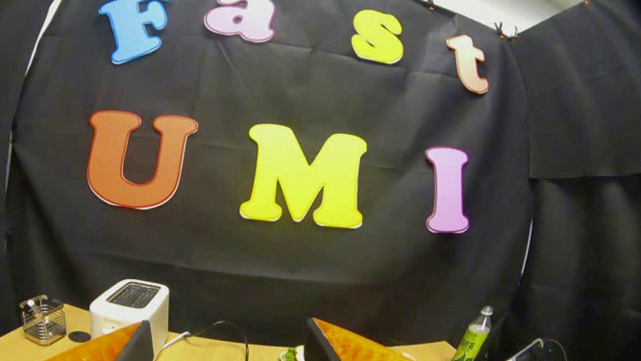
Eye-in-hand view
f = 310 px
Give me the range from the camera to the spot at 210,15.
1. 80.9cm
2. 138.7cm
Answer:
1.
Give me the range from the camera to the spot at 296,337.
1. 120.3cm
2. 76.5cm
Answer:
2.
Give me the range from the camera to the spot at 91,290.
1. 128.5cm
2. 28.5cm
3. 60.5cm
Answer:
3.
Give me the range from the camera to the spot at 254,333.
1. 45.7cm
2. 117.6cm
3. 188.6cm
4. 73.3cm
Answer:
4.
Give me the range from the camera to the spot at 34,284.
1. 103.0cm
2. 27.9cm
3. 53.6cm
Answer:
3.
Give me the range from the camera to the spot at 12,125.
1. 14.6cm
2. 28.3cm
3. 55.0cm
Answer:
3.
